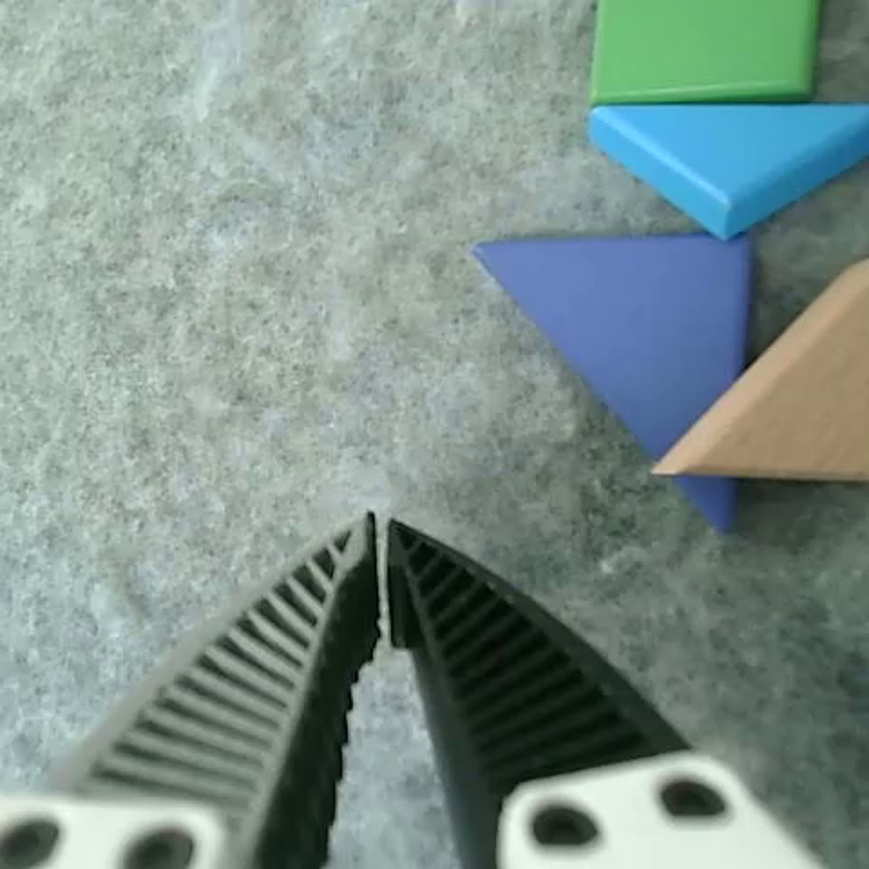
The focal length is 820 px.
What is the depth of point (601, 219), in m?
0.135
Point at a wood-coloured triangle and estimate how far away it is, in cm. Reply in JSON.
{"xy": [802, 388], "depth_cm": 11.5}
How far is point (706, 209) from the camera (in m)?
0.123
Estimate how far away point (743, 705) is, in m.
0.125
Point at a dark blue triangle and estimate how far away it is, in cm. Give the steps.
Position in the image: (639, 326)
Edge pixels: (563, 356), (700, 235)
Size in the image = √((700 - 563)² + (356 - 235)²) = 183 px
Real size ≈ 2.7 cm
Distance from the camera = focal length · real size / size in the image = 820 · 2.7 / 183 = 12.1 cm
